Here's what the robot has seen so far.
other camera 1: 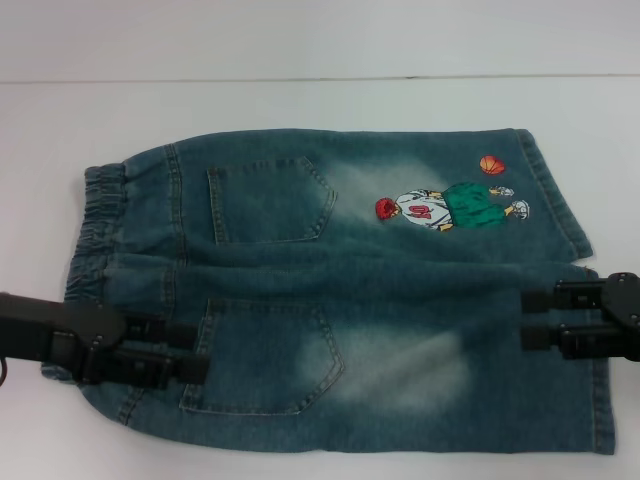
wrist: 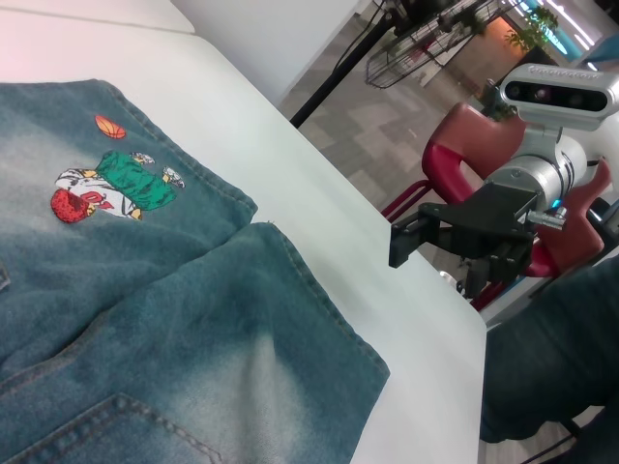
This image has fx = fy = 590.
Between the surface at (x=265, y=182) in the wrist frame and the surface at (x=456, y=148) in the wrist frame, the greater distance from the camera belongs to the surface at (x=456, y=148) in the wrist frame.
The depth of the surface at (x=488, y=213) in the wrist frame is 50.8 centimetres.
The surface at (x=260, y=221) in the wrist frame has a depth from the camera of 55.5 centimetres.
